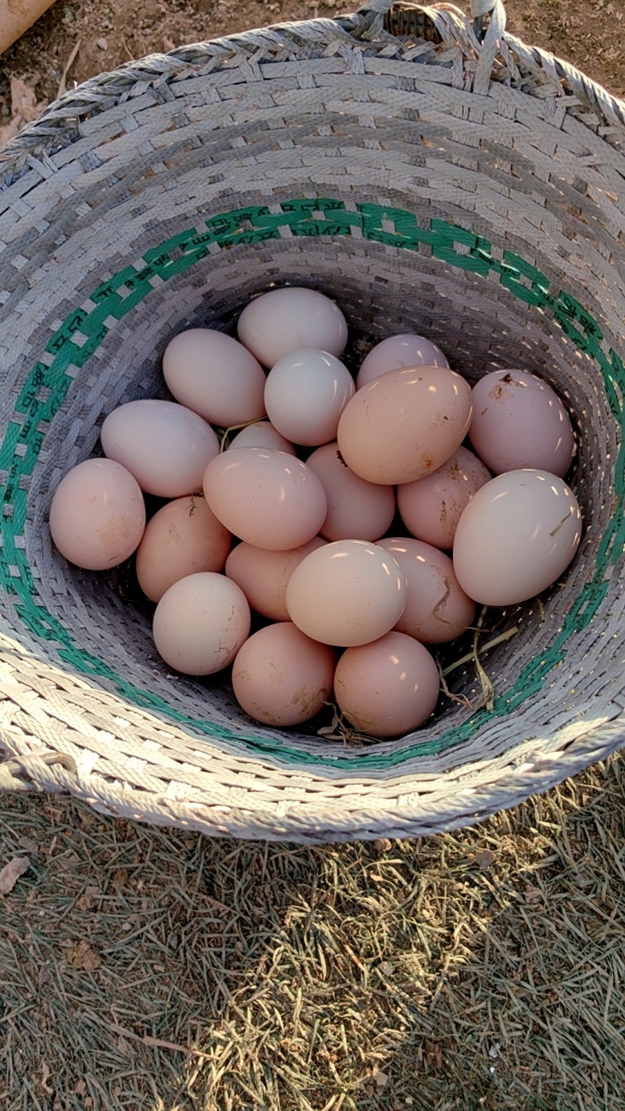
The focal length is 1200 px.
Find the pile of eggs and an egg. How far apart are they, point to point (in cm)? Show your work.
Pile of eggs: pixel (326, 509), depth ≈ 50.8 cm
Egg: pixel (516, 537), depth ≈ 47.1 cm
Offset across the image ≈ 7.6 cm
Depth offset = 50.8 − 47.1 = 3.7 cm
Straight-line distance = √(offset across the image² + depth offset²) = √(7.6² + 3.7²) = 8.5 cm
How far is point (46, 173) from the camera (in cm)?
48.7
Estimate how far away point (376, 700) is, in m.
0.479
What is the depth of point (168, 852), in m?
0.530
